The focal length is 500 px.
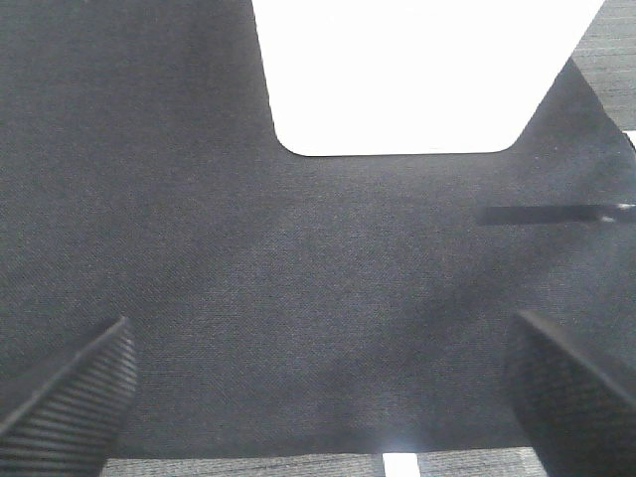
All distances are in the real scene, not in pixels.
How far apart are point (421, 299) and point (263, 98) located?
23.7cm

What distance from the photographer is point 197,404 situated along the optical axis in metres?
0.31

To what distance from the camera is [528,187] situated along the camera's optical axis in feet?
1.37

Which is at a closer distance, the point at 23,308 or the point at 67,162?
the point at 23,308

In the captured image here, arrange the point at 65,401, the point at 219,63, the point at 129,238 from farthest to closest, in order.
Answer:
the point at 219,63 > the point at 129,238 > the point at 65,401

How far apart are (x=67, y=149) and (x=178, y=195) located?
0.11m

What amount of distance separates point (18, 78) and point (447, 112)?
0.39m

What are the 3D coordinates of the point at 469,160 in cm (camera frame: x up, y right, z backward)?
(5.3, 13.1, -43.2)

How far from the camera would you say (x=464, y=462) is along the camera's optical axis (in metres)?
0.30

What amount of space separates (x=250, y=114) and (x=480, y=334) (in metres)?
0.27

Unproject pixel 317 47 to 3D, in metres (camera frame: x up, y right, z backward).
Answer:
(0.117, 0.000, -0.336)

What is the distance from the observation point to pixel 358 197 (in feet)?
1.33

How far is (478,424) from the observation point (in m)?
0.31

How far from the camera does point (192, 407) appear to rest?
31.2cm

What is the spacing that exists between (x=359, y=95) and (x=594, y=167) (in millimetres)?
221

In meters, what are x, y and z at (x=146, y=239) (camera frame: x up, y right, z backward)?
(-0.014, -0.130, -0.377)

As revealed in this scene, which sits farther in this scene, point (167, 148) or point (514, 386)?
point (167, 148)

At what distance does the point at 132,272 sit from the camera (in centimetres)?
36.2

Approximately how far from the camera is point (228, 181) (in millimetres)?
411

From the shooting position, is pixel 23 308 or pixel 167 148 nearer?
pixel 23 308

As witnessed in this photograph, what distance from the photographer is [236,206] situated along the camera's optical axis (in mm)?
397

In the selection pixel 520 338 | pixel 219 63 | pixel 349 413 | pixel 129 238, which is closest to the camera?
pixel 520 338

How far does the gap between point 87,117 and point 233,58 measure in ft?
0.48
